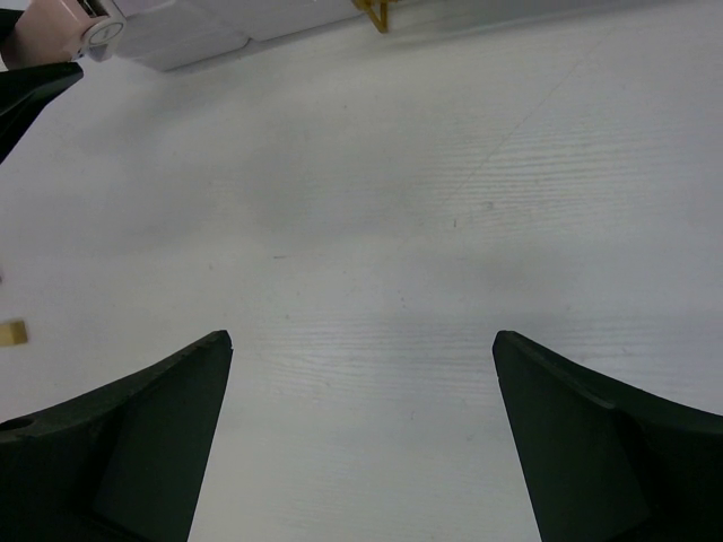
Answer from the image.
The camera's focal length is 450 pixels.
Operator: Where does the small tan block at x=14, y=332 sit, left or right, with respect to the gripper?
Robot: Left
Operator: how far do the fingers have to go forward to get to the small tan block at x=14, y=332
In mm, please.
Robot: 159 millimetres
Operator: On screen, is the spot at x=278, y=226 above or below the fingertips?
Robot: Above
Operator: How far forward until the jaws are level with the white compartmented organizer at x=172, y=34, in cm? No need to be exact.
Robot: 23 centimetres
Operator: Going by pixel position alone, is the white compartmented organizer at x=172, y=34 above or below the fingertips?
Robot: Above
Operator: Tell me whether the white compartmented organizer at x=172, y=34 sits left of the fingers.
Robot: Yes
